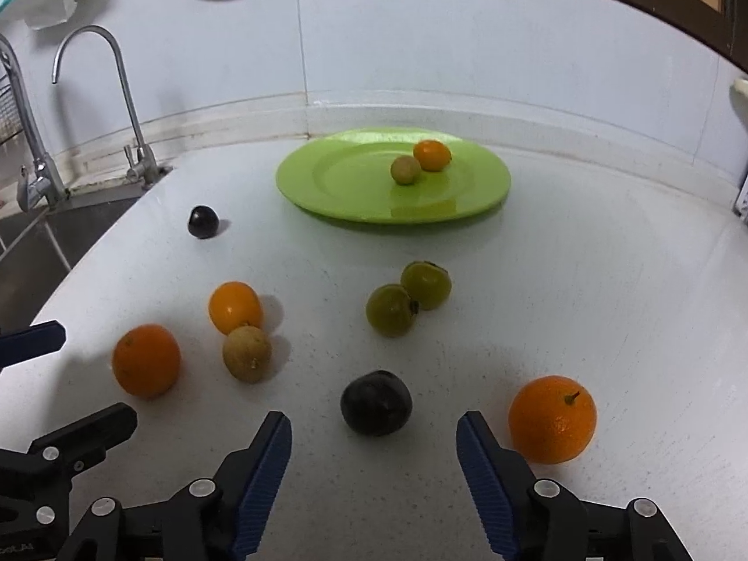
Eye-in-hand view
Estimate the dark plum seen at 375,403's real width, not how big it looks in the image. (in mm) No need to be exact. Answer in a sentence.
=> The dark plum seen at 375,403 measures 30 millimeters across.
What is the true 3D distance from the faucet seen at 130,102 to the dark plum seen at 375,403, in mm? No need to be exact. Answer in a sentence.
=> Measured point to point, the faucet seen at 130,102 and the dark plum seen at 375,403 are 483 millimeters apart.
